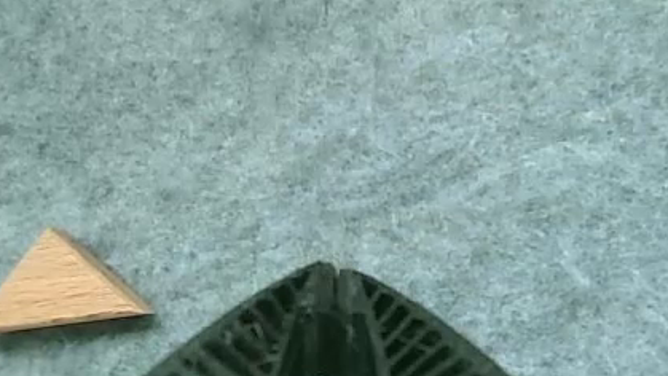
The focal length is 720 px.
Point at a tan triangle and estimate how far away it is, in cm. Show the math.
Position in the image: (58, 284)
Endpoints: (46, 231), (57, 323)
Size in the image = √((57 - 46)² + (323 - 231)²) = 93 px
True size ≈ 2.3 cm
Distance from the camera = focal length × true size / size in the image = 720 × 2.3 / 93 = 17.8 cm
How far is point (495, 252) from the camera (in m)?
0.177
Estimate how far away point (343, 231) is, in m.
0.183
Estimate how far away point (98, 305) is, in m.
0.177
